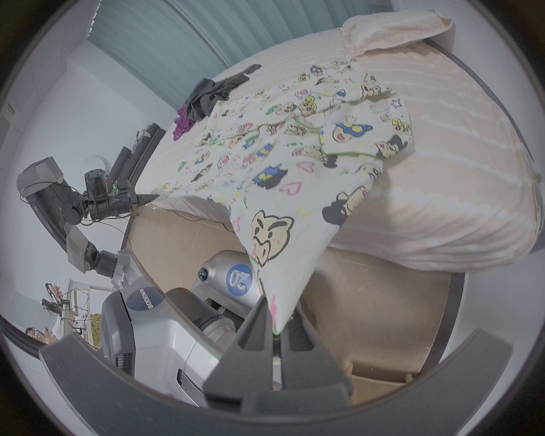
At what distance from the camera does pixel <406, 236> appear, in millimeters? 175 millimeters from the camera.
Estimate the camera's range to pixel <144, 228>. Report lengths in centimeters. Close to 163.7 centimeters.
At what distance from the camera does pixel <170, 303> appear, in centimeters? About 20.9 centimeters.
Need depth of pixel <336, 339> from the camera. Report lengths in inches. Roughly 16.6 inches from the viewpoint.
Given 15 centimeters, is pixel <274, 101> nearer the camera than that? No.
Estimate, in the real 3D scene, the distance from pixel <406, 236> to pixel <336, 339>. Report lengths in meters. It's about 0.487 meters.
